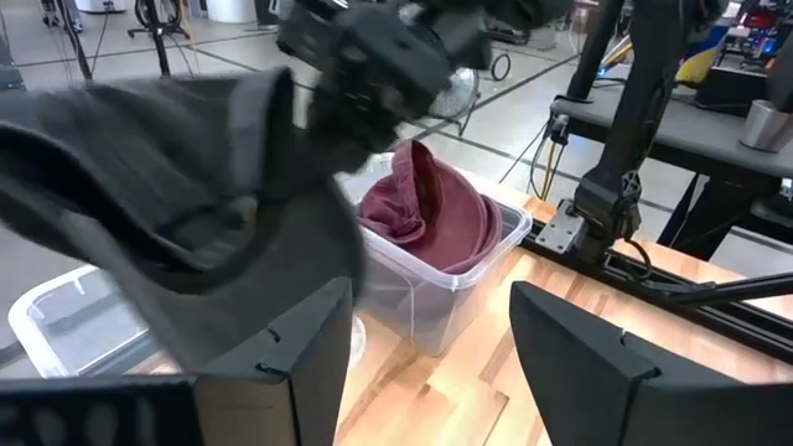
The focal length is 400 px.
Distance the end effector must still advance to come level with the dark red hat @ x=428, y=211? Approximately 40.4 centimetres.
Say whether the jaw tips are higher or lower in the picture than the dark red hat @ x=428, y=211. Lower.
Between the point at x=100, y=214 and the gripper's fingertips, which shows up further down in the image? The gripper's fingertips.
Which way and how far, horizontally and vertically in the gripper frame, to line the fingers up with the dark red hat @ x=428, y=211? Right: 2.5 centimetres and down: 10.5 centimetres.
